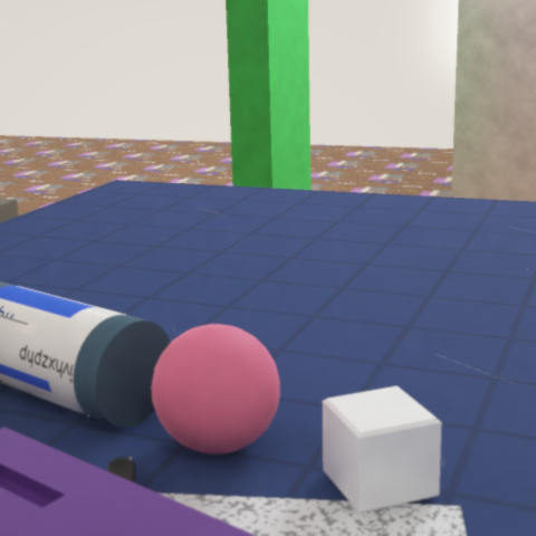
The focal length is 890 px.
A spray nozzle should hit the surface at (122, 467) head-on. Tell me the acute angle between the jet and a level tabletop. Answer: 90°
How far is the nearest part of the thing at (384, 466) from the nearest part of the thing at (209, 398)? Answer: 2.4 centimetres
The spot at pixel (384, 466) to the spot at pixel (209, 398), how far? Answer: 7.6 centimetres
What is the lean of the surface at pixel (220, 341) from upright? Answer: 69°
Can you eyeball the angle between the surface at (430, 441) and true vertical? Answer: 0°
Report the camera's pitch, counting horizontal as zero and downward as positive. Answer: 17°
